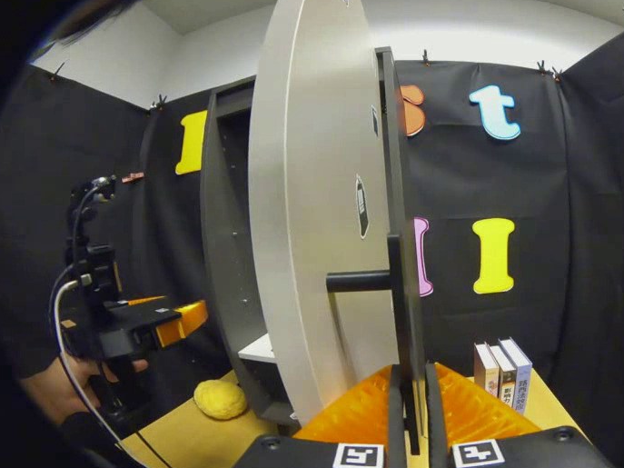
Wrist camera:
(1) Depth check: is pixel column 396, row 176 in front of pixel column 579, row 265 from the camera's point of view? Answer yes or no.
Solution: Yes.
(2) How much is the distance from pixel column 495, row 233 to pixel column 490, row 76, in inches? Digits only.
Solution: 26.6
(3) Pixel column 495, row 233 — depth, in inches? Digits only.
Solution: 30.6
